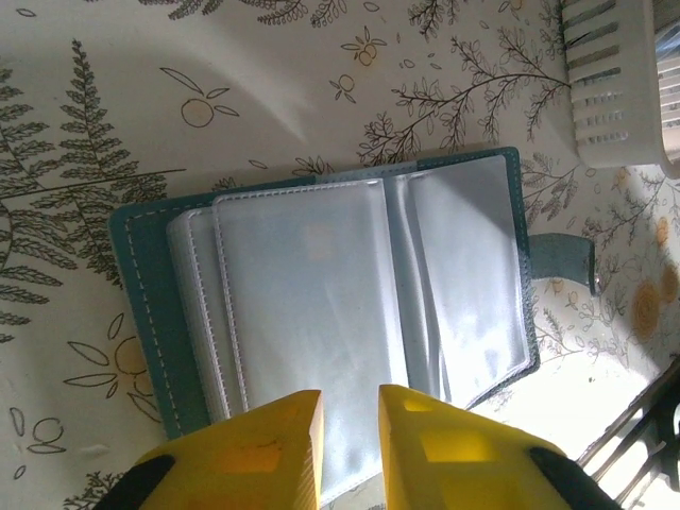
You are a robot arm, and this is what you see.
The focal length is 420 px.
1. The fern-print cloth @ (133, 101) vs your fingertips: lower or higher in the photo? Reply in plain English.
The fern-print cloth @ (133, 101) is higher in the photo.
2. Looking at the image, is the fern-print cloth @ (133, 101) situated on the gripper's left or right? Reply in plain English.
Relative to my fingers, the fern-print cloth @ (133, 101) is on my left.
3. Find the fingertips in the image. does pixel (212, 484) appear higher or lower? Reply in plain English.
Pixel (212, 484) is lower in the image.
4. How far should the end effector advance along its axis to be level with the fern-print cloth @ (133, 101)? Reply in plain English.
The axial distance from the jaws to the fern-print cloth @ (133, 101) is 4.2 centimetres.
